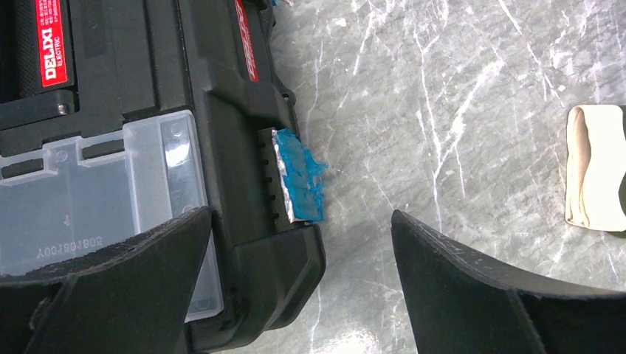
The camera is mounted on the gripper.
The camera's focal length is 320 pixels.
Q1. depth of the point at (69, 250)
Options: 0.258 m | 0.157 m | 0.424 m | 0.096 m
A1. 0.157 m

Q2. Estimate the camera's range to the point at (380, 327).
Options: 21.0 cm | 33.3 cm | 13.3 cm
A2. 33.3 cm

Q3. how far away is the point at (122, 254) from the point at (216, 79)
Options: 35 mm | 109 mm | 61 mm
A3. 109 mm

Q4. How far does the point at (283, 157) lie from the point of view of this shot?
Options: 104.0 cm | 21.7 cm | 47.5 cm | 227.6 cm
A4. 21.7 cm

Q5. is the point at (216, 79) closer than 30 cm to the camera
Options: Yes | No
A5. Yes

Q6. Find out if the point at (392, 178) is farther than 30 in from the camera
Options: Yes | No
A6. No

